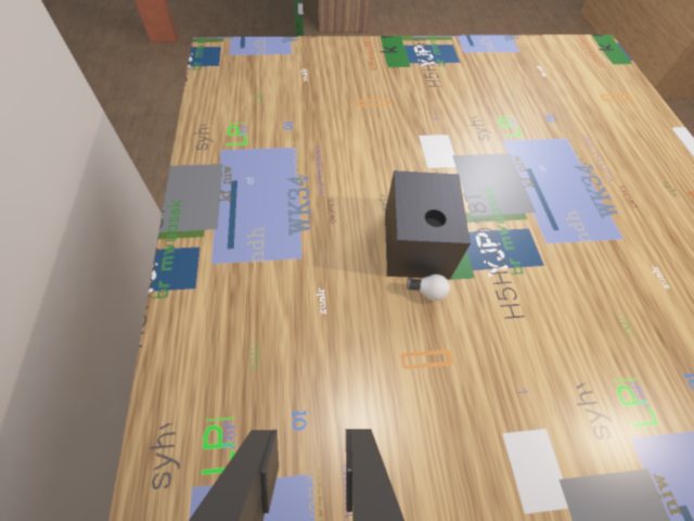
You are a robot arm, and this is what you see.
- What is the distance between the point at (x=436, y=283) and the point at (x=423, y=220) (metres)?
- 0.07 meters
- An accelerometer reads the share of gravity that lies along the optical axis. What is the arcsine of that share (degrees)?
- 59°
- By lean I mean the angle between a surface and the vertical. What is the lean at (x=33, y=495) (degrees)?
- 0°
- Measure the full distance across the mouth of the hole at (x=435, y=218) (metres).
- 0.02 meters
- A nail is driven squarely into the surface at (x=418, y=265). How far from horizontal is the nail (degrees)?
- 0°
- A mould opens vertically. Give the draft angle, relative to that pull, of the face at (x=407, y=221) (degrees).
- 90°
